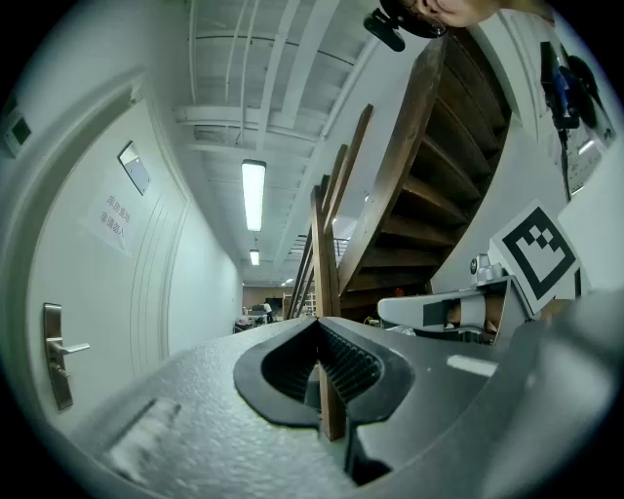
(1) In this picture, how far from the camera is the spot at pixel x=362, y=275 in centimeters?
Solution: about 115.4cm
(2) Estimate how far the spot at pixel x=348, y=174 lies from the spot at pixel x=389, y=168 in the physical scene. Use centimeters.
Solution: about 32.6cm
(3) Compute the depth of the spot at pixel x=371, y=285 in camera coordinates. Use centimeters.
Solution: about 115.6cm
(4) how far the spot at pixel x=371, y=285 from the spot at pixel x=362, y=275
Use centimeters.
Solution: about 12.4cm
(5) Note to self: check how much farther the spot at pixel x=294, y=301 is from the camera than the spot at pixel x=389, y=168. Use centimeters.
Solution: about 129.3cm
